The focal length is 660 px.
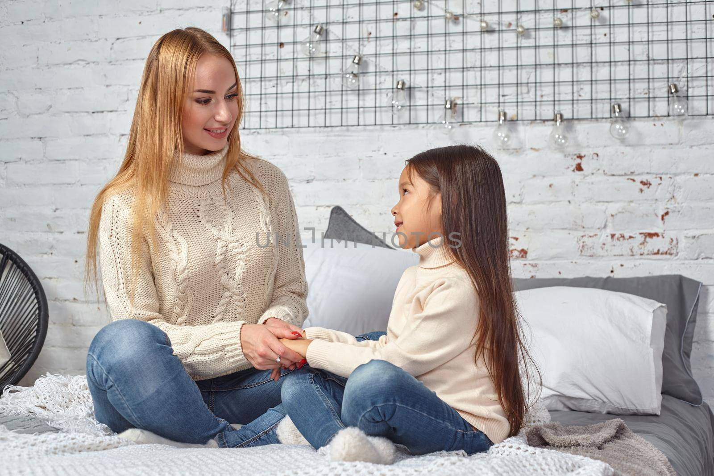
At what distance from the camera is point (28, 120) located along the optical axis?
240 centimetres

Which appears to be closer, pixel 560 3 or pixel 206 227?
pixel 206 227

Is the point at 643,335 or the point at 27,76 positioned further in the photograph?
the point at 27,76

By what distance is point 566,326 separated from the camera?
5.34 ft

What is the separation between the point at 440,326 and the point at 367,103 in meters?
1.24

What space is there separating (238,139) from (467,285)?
667 millimetres

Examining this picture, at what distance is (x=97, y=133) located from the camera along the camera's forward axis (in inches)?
93.1

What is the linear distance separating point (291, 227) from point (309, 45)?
0.87 metres

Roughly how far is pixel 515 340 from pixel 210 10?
169 cm

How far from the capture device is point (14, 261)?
221 cm

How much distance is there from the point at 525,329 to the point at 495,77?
2.80ft

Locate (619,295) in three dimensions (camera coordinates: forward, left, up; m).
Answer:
(1.71, -0.68, -0.15)

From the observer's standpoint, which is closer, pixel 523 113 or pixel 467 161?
pixel 467 161

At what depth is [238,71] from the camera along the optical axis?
231 cm

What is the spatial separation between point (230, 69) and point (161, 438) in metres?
0.76

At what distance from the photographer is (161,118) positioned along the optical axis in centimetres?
138

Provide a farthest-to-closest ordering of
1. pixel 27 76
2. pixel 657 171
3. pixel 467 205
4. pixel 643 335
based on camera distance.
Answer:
1. pixel 27 76
2. pixel 657 171
3. pixel 643 335
4. pixel 467 205

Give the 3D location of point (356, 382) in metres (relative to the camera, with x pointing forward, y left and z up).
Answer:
(1.04, 0.00, -0.23)

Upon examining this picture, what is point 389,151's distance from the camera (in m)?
2.17

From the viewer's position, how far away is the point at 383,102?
2178 millimetres

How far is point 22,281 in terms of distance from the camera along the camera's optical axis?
226 cm

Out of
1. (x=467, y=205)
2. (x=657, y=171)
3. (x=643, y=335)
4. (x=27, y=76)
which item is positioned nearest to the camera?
(x=467, y=205)

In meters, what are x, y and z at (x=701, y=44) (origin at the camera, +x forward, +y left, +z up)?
(1.98, -1.03, 0.58)
